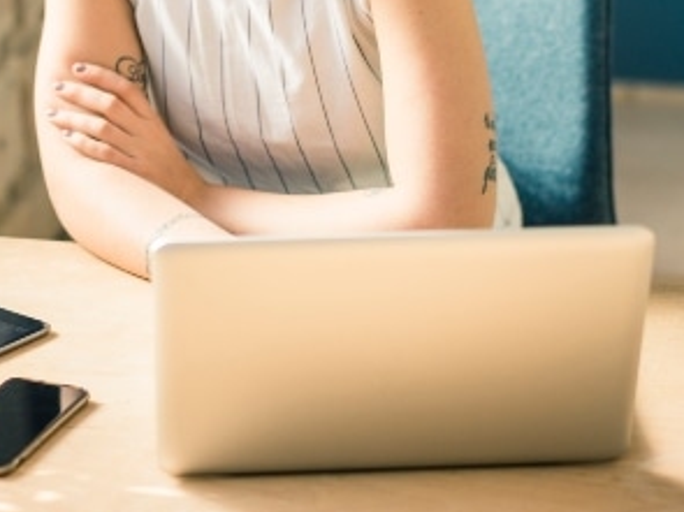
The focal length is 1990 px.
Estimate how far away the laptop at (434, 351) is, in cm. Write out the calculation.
Endpoints: (156, 360), (643, 341)
Real span ≈ 29.6 cm
Span in pixels = √((643 - 156)² + (360 - 341)²) = 487 px
Distance from the camera = focal length × real span / span in pixels = 1990 × 29.6 / 487 = 121.0 cm
